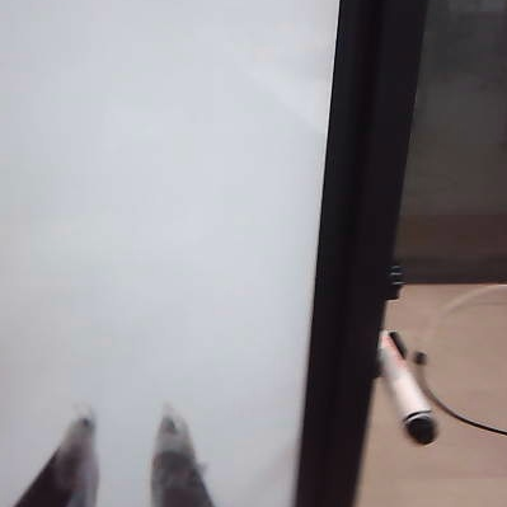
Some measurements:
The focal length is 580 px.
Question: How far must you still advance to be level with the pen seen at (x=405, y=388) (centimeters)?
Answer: 15.2 centimeters

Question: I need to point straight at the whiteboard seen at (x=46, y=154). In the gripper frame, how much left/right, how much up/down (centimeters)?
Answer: left 6.5 centimeters, then down 5.4 centimeters

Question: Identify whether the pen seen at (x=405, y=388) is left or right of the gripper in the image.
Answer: right

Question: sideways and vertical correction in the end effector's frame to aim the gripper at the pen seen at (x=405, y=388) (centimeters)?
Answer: right 12.6 centimeters, then down 16.4 centimeters

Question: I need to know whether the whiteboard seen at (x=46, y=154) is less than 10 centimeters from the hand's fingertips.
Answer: no

